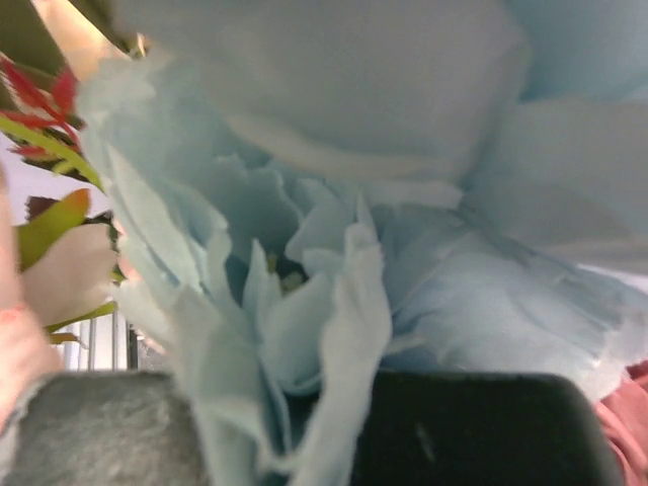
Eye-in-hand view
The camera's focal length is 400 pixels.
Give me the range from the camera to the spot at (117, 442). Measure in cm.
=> 3.0 cm
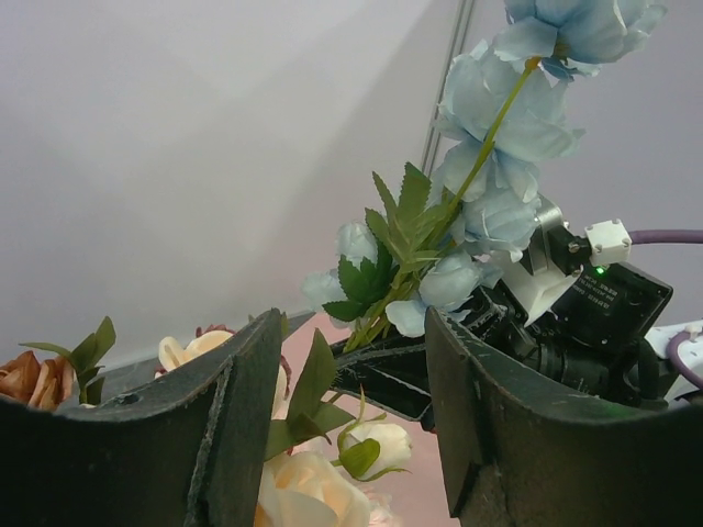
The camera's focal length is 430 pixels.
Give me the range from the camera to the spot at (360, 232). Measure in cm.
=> 23.3 cm
